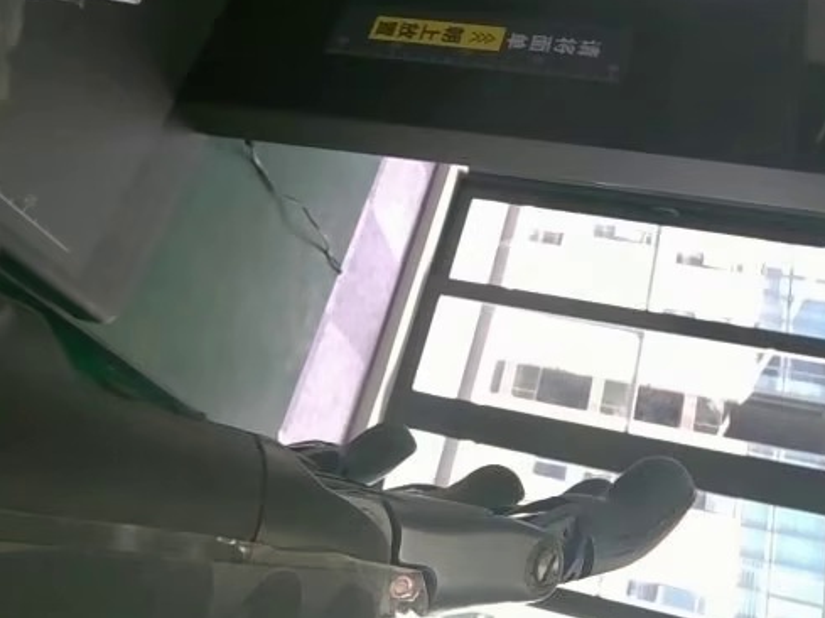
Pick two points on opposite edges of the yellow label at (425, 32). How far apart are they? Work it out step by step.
Actual size ~ 9.2 cm
Edges: (371, 27), (502, 40)
Apparent size = sqrt((502 - 371)**2 + (40 - 27)**2) = 132 px
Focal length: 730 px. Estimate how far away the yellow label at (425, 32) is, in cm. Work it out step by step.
Depth = focal length * actual size / apparent size = 730 * 9.2 / 132 = 50.9 cm
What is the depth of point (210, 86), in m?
0.49
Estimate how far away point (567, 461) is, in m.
3.02
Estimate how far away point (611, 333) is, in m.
3.26
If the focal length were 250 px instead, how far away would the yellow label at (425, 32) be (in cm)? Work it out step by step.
Depth = focal length * actual size / apparent size = 250 * 9.2 / 132 = 17.4 cm
